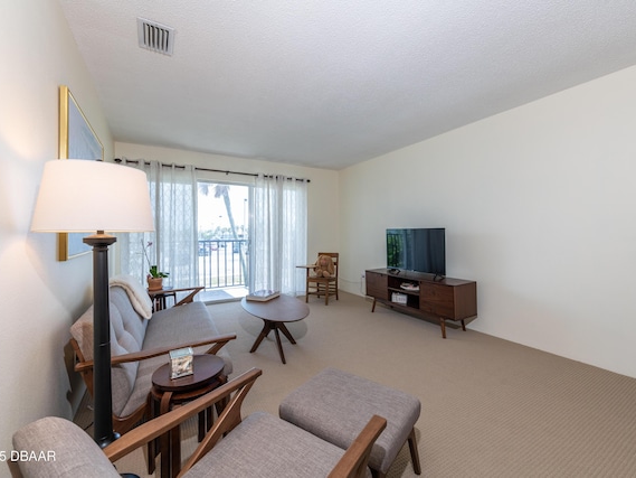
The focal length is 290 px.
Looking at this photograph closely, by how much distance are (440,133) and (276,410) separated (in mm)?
3613

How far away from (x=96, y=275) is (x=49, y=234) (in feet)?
1.48

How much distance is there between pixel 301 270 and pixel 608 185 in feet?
13.7

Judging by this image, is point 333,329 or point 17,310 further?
point 333,329

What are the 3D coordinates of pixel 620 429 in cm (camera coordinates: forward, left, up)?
(170, -182, -114)

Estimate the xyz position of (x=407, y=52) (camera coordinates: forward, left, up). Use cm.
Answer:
(202, -63, 132)

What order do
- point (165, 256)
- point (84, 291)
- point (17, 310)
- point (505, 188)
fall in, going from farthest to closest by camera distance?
point (165, 256)
point (505, 188)
point (84, 291)
point (17, 310)

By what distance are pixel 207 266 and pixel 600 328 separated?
5.28 meters

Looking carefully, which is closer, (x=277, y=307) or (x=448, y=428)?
(x=448, y=428)

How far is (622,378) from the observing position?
7.40 ft

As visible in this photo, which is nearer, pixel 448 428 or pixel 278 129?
pixel 448 428

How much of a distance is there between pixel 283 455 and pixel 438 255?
116 inches

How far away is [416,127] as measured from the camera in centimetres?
346

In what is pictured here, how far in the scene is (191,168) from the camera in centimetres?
438

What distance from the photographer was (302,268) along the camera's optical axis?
5.13 m

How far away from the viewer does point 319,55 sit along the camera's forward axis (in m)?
2.07

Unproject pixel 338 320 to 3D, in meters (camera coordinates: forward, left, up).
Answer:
(3.82, -0.27, -1.08)

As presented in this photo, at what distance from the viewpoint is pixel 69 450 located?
0.64m

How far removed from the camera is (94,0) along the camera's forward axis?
160cm

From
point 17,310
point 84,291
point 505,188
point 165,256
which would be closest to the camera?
point 17,310

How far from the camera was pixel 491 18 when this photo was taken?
1710 mm

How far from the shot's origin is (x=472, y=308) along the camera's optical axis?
3.27 metres

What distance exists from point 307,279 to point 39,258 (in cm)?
364
